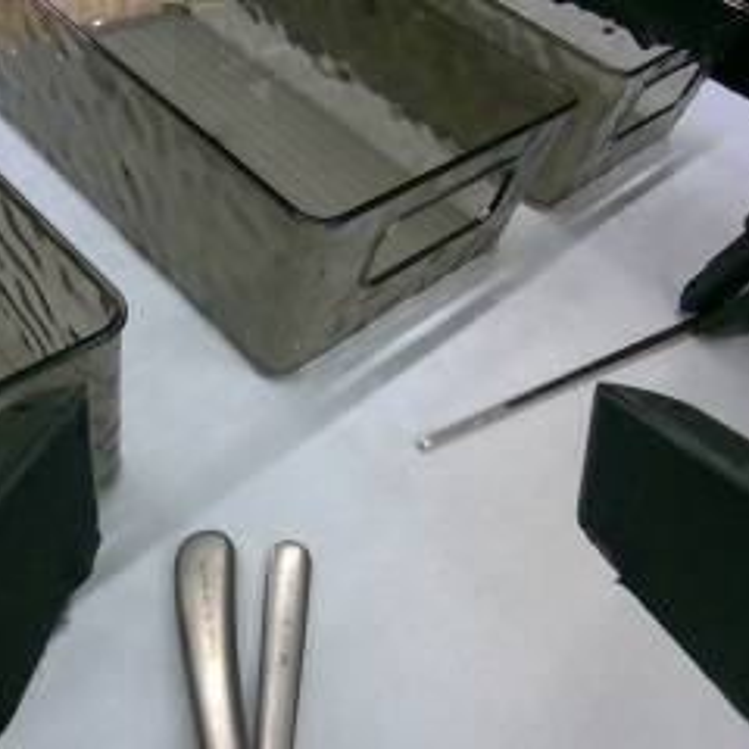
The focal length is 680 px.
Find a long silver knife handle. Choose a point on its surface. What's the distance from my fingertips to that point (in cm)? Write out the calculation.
Where the fingertips would meet: at (344, 419), depth: about 11.4 cm
Long silver knife handle: at (207, 557), depth: about 20.2 cm
Forward = object depth - fingertip depth = 20.2 - 11.4 = 8.8 cm
Right of the fingertips: about -3.3 cm
Down from the fingertips: about 4.7 cm
Distance = sqrt(forward^2 + right^2 + down^2) = sqrt(8.8^2 + (-3.3)^2 + 4.7^2) = 10.5 cm
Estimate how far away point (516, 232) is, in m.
0.335
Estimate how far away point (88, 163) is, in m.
0.275
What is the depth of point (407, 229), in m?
0.264
